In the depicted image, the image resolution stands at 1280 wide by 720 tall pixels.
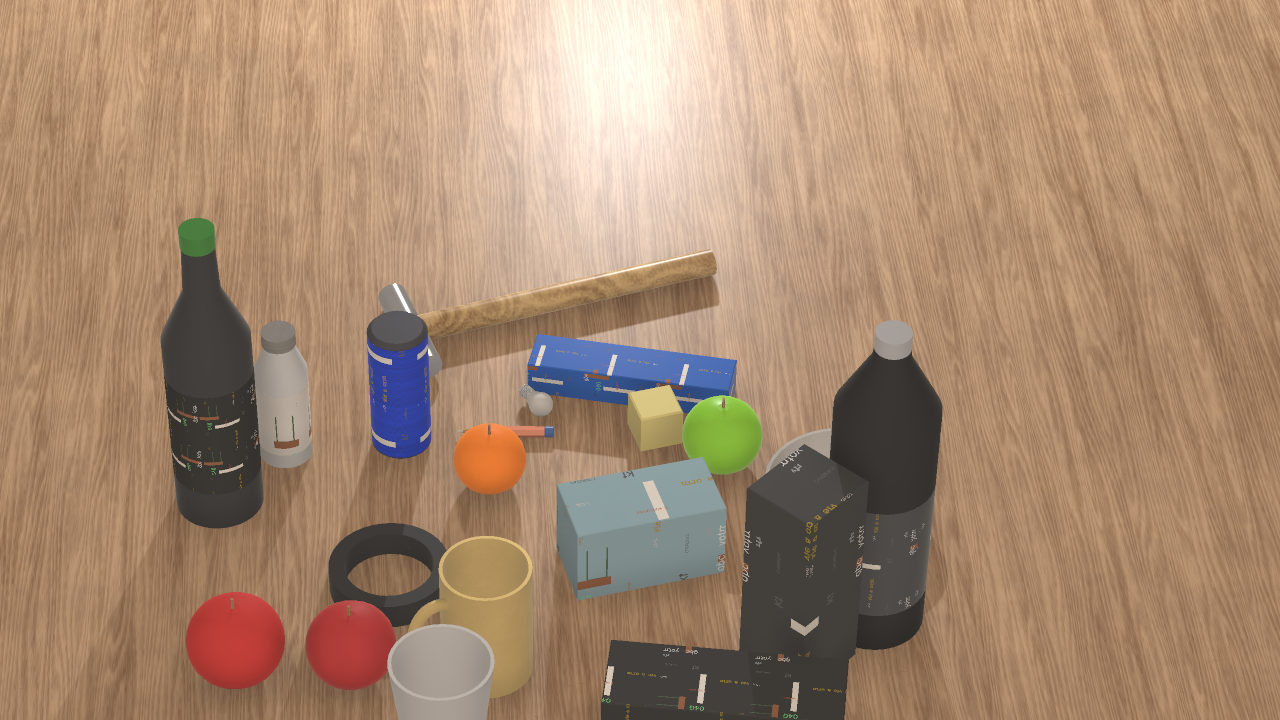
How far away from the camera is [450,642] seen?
2714 mm

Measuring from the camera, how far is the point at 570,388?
3.08 meters

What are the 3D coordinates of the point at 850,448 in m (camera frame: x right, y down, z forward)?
(0.169, 0.071, 2.719)

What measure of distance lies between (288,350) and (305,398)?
2.28 inches

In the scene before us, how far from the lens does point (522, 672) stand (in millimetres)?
2801

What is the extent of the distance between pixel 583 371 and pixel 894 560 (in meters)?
0.41

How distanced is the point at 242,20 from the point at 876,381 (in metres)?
1.10

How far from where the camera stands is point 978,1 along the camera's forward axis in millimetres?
3583

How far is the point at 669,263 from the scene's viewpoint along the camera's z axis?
10.496ft

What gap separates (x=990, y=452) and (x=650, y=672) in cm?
47.1

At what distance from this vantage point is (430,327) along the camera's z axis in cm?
313.1

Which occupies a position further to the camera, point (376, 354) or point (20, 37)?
point (20, 37)

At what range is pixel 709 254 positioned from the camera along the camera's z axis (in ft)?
10.53

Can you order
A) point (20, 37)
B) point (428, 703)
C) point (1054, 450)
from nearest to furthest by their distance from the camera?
point (428, 703) < point (1054, 450) < point (20, 37)

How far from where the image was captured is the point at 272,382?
2948mm

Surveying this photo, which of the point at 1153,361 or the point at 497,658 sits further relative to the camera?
the point at 1153,361

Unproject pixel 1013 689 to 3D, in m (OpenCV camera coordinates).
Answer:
(0.310, 0.273, 2.817)

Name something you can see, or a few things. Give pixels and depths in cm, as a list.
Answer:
- box [803, 558]: 270.4 cm
- bulb [537, 400]: 305.5 cm
